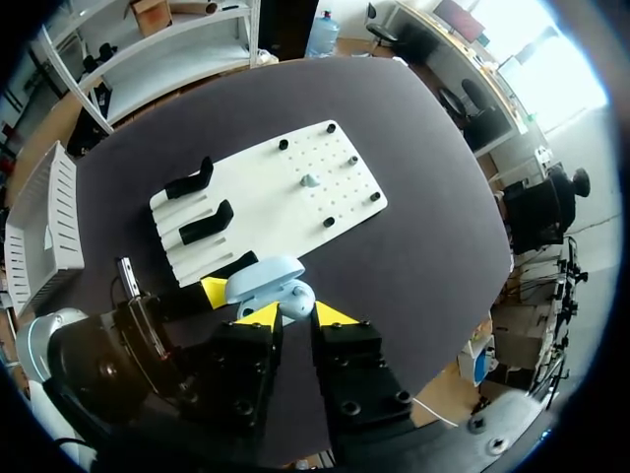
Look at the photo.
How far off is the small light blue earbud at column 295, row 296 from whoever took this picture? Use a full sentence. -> The small light blue earbud at column 295, row 296 appears at a camera distance of 4.3 in.
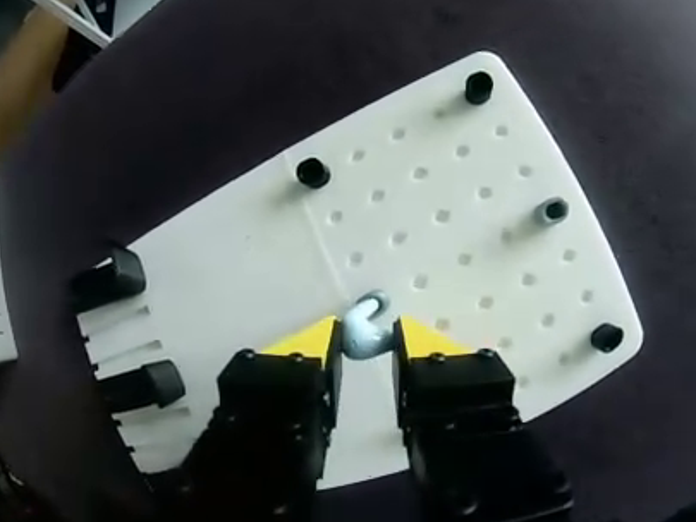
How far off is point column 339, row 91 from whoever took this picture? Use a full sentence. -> Point column 339, row 91 appears at a camera distance of 6.4 in.
